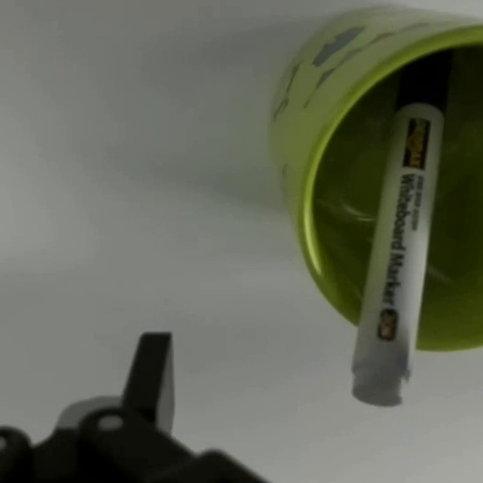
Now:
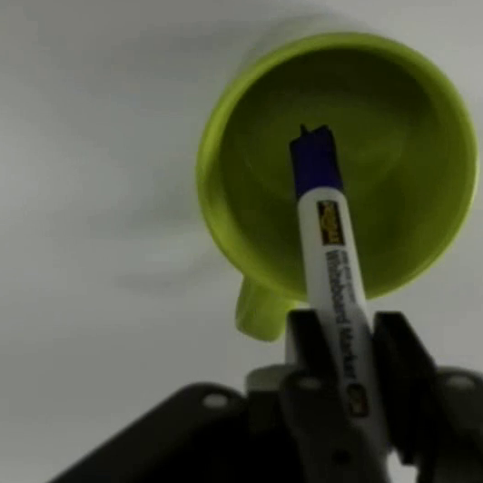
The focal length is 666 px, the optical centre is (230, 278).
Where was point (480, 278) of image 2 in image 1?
out of view
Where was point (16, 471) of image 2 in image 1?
out of view
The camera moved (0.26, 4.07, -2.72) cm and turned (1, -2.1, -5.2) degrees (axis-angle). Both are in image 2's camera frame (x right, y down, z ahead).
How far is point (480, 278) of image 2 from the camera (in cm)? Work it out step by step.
Same point in image 1: out of view, so can't triangulate
Estimated depth ~ 31.6 cm
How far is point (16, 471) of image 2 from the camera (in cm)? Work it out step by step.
Same point in image 1: out of view, so can't triangulate
Estimated depth ~ 37.5 cm
